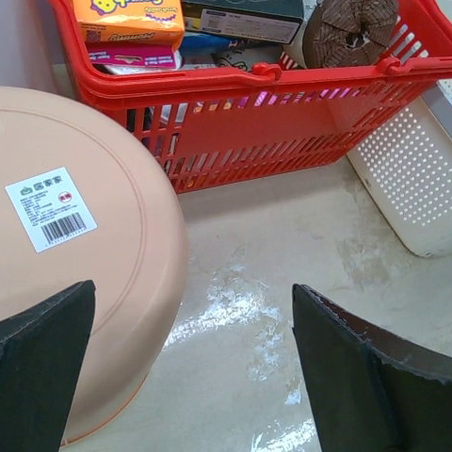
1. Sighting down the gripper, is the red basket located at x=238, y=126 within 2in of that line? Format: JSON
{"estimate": false}
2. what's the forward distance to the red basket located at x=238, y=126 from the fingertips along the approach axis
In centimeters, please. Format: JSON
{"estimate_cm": 25.1}
